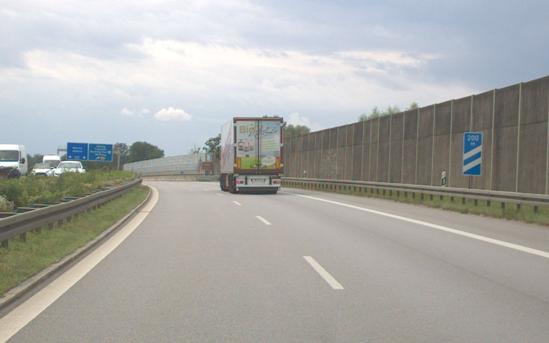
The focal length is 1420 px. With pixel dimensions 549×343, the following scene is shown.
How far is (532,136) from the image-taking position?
4985 centimetres

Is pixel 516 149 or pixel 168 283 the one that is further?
pixel 516 149

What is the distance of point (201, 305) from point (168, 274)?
166 inches

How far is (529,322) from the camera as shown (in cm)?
1352

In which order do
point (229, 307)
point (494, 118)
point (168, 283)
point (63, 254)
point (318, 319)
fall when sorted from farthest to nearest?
point (494, 118)
point (63, 254)
point (168, 283)
point (229, 307)
point (318, 319)

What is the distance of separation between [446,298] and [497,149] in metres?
34.5

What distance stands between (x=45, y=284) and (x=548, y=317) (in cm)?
616

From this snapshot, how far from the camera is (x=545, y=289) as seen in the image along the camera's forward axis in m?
17.0

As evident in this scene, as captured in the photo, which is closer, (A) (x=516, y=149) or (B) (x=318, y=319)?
(B) (x=318, y=319)

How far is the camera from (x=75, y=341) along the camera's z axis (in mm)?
11964

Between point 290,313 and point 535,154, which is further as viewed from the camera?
point 535,154

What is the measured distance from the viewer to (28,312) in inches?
561

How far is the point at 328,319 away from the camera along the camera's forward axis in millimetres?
13813

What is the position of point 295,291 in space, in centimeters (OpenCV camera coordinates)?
(25, 141, 1683)

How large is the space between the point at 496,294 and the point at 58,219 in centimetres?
882

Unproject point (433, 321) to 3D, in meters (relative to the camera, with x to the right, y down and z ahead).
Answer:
(1.52, 1.43, 13.61)

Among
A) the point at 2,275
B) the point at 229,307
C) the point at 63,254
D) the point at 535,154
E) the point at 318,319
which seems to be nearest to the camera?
the point at 318,319

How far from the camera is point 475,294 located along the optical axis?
16.4 metres

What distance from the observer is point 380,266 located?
2079cm

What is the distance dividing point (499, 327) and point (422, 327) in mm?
706

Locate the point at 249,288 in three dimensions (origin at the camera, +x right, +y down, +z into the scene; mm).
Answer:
(-304, 1410, 17193)

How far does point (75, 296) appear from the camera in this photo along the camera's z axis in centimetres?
1616

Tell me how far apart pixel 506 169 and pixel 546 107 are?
5.94 meters
